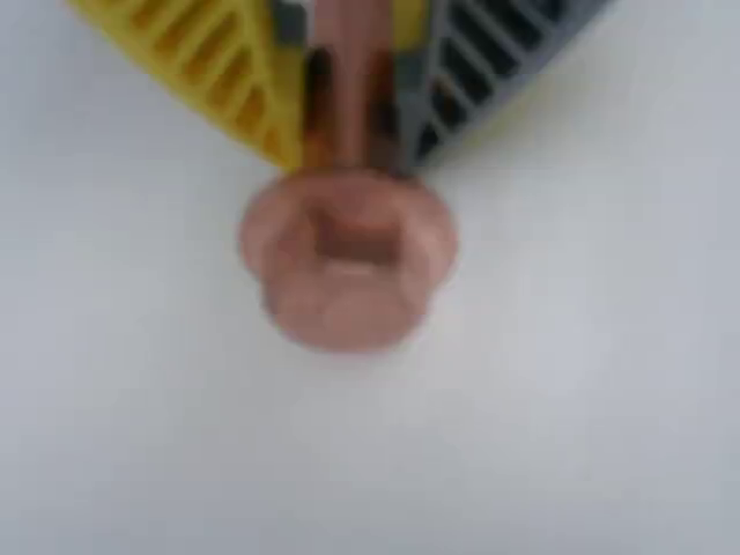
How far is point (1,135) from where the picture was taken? 4 inches or so.
